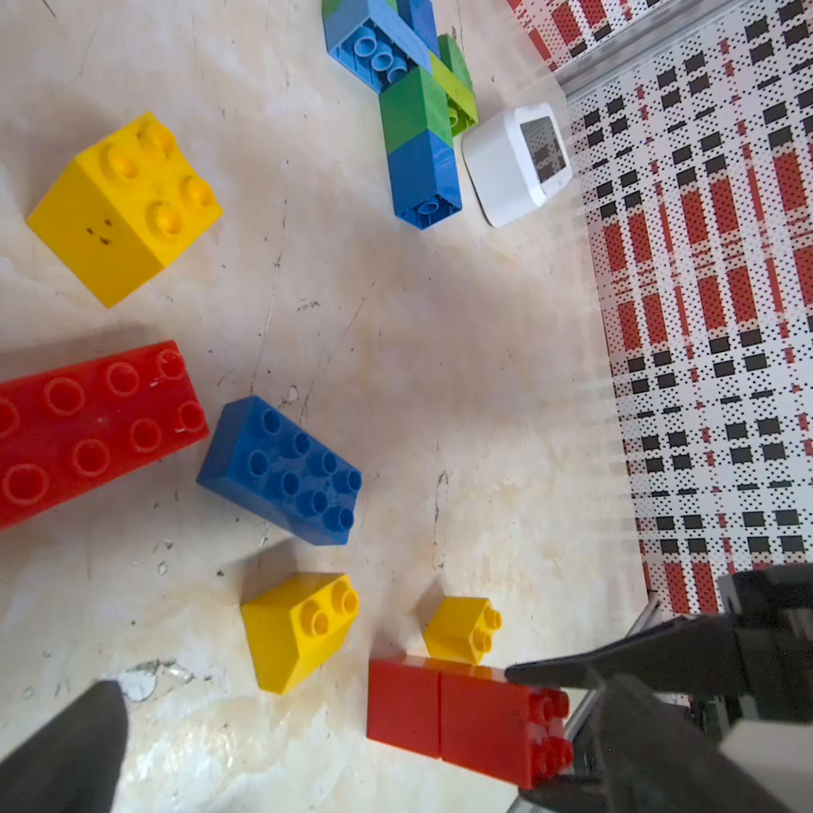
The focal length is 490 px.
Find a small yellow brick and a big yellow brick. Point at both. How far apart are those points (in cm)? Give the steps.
Small yellow brick: at (298, 628), depth ~ 16.6 cm
Big yellow brick: at (124, 208), depth ~ 13.0 cm
Offset in the image plane ~ 12.6 cm
Depth offset = 16.6 - 13.0 = 3.6 cm
Distance = sqrt(offset in the image plane**2 + depth offset**2) = sqrt(12.6**2 + 3.6**2) = 13.1 cm
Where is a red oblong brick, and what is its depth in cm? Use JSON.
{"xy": [66, 432], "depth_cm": 12.9}
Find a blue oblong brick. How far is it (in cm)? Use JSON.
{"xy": [280, 469], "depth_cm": 18.3}
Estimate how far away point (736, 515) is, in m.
0.65
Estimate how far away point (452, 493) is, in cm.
31.4
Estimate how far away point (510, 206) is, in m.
0.40
